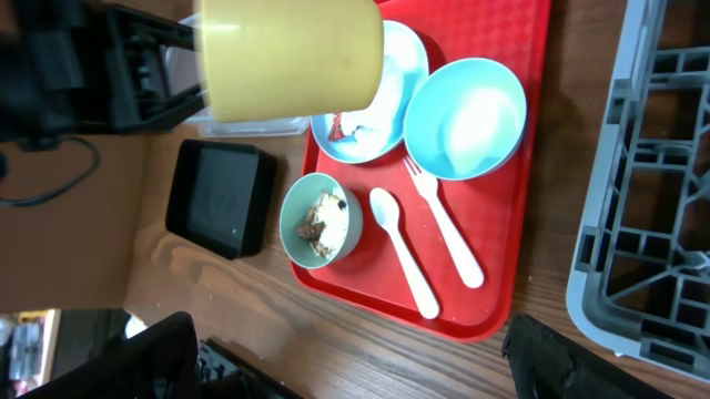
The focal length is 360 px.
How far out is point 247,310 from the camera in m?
0.581

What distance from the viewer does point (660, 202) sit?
0.907 ft

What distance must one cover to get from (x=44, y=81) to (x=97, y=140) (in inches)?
29.82

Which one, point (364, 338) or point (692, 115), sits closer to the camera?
point (692, 115)

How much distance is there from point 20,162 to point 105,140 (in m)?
0.156

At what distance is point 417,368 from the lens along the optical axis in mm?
391

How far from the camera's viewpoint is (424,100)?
380mm

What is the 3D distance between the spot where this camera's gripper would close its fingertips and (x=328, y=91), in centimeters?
12.1

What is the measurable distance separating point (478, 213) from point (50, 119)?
1.126 ft

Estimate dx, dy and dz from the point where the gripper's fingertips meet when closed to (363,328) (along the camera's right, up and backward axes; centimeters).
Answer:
(1.5, -12.4, -34.5)

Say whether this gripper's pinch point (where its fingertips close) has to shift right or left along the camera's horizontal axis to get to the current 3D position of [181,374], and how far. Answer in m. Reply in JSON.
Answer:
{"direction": "left", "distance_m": 0.041}

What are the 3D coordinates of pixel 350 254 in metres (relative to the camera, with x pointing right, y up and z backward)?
(-0.002, -0.071, -0.462)

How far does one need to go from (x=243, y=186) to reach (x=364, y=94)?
477mm

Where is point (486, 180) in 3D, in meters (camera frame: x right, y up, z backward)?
(0.138, 0.019, -0.366)

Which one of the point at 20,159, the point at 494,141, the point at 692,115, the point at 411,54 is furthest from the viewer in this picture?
the point at 20,159

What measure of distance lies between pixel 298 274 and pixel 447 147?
263 millimetres

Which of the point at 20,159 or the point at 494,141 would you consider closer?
the point at 494,141

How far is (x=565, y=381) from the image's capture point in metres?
0.070

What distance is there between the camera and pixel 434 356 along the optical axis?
38.1 centimetres

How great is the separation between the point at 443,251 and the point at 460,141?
0.119 m

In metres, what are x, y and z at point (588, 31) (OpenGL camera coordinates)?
(0.218, 0.154, -0.326)

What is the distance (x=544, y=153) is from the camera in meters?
0.338

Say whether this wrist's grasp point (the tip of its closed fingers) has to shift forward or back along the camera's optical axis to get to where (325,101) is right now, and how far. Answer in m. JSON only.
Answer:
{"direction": "forward", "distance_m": 0.089}

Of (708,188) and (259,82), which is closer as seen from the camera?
(259,82)

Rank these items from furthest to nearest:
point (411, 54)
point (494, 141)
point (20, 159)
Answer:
point (20, 159) > point (411, 54) > point (494, 141)

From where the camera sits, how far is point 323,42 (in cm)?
16.2

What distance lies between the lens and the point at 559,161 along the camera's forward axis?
32.8 centimetres
